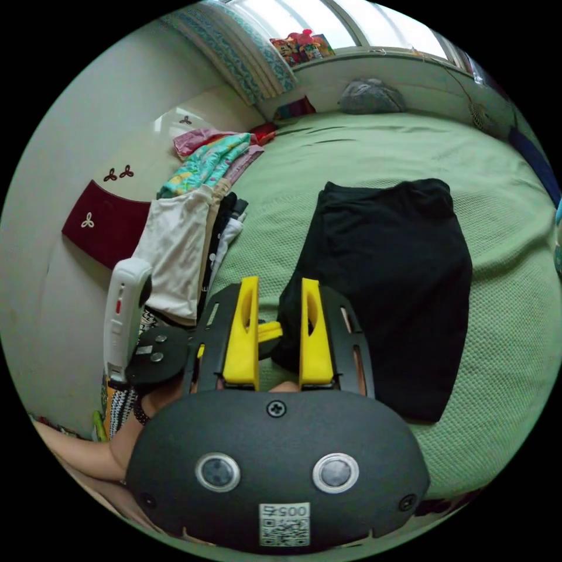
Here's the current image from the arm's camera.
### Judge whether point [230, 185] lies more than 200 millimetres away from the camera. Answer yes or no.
yes

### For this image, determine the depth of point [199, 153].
It's 65.7 centimetres away.

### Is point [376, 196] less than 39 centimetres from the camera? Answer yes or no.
yes

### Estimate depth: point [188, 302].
34.8 centimetres or so.

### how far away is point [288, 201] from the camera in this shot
Roughly 39.7 centimetres from the viewpoint.

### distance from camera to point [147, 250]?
Around 34.5 centimetres.

